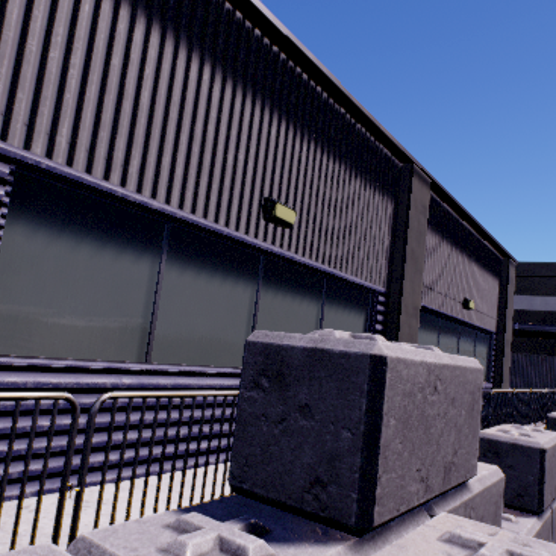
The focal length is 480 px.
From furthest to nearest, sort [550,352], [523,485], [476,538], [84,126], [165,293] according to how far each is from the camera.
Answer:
[550,352]
[523,485]
[165,293]
[84,126]
[476,538]

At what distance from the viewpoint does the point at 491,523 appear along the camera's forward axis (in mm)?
4192

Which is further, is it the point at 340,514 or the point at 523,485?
the point at 523,485

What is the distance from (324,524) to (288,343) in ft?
3.25

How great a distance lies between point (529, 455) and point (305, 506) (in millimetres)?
5461

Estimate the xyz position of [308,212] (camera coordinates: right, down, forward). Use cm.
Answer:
(43, -89, 666)

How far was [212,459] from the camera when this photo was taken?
17.3ft

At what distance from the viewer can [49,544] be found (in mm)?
2024

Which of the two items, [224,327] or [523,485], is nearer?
[224,327]

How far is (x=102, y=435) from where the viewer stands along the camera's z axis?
13.9ft

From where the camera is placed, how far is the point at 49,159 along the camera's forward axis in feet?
12.8

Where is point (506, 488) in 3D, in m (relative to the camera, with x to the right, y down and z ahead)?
(3.29, 3.02, 6.70)

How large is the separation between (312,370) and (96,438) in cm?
247

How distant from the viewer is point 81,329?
13.9 ft

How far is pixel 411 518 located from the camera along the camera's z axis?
9.39ft

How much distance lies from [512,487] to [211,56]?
6.83m

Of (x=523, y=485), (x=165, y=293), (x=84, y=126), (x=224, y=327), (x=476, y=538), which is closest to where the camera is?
(x=476, y=538)

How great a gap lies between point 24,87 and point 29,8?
0.60m

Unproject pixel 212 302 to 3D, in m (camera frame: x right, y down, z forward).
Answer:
(-0.71, 0.27, 5.44)

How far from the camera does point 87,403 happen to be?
4131 mm

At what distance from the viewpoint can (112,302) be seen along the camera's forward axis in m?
4.46

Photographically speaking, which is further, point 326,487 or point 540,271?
point 540,271

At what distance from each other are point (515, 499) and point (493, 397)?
239 centimetres
